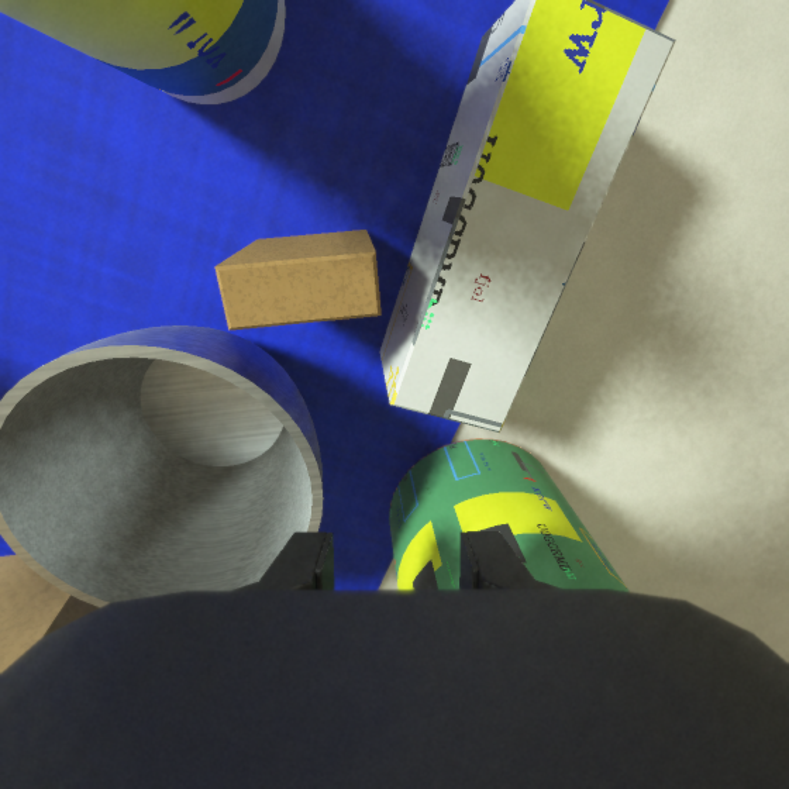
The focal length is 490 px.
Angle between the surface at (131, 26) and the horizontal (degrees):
90 degrees
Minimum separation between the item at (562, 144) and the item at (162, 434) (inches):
0.8 inches
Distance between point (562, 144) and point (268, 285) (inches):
2.8 inches
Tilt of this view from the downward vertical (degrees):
24 degrees
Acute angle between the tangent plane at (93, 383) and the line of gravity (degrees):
16 degrees
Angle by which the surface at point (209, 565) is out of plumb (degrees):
8 degrees
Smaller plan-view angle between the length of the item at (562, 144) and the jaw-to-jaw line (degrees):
72 degrees
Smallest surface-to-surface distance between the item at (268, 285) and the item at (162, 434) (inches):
0.3 inches
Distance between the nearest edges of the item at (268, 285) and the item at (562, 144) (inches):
0.4 inches
